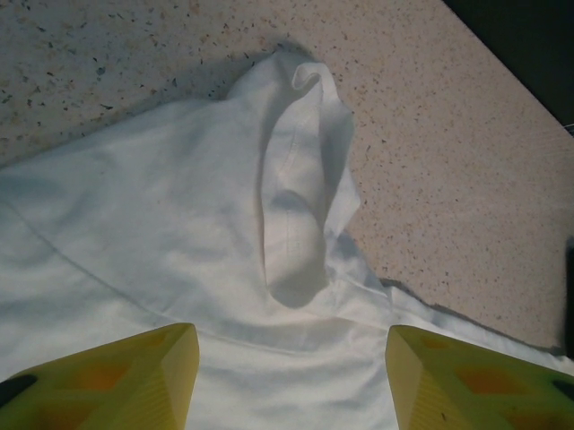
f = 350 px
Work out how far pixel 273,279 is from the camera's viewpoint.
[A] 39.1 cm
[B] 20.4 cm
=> B
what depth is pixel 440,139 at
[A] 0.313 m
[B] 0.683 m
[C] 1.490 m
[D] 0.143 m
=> A
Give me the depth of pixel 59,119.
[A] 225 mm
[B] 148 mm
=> B
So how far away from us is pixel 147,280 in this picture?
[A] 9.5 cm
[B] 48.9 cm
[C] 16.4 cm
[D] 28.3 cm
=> C
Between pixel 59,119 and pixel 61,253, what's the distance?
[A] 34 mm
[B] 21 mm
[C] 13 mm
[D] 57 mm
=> D
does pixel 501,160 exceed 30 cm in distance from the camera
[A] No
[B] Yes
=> B
